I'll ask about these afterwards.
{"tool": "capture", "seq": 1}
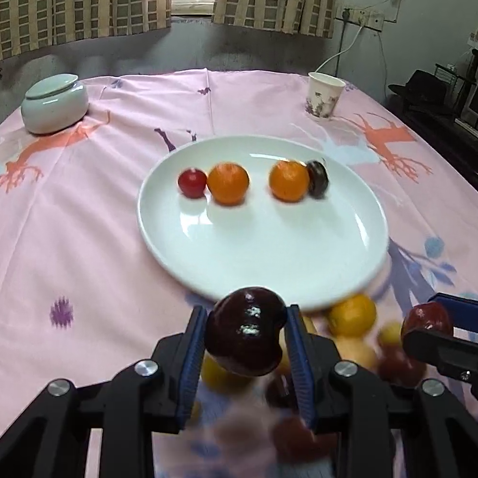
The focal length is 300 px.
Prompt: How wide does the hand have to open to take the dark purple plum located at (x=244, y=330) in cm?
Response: 2.7

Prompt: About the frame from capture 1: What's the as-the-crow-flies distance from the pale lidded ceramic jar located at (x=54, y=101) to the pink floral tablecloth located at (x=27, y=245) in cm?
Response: 29.8

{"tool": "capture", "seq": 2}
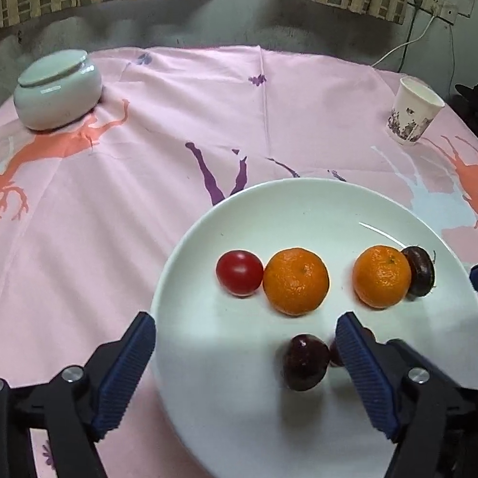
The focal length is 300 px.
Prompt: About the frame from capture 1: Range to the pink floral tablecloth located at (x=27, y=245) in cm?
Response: 25.4

